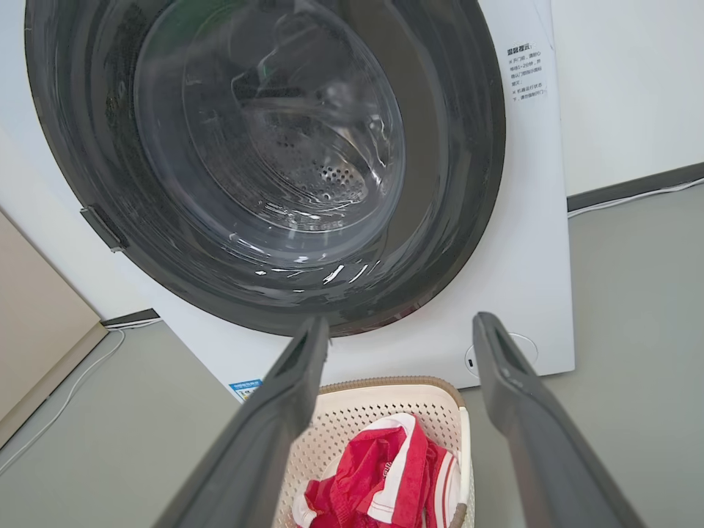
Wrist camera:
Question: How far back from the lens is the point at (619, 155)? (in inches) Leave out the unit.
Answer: 33.7

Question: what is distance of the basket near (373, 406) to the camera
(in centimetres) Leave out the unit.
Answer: 51.1

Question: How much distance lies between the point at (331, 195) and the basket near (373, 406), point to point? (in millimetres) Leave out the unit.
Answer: 303

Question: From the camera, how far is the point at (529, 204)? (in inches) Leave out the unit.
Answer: 15.5

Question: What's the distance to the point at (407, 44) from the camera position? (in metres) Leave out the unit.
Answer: 0.315

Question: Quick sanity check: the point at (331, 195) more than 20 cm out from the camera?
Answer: yes

